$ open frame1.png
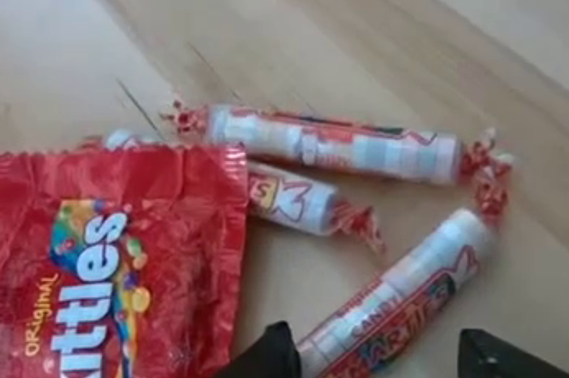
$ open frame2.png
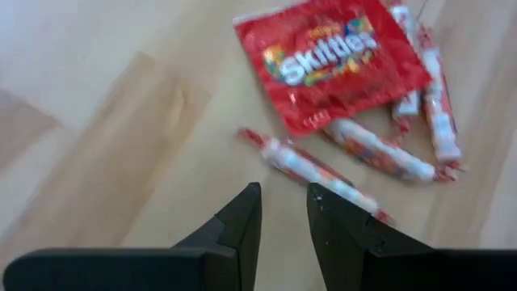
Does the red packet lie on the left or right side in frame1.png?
left
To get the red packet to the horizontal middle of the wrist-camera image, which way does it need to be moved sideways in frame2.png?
left
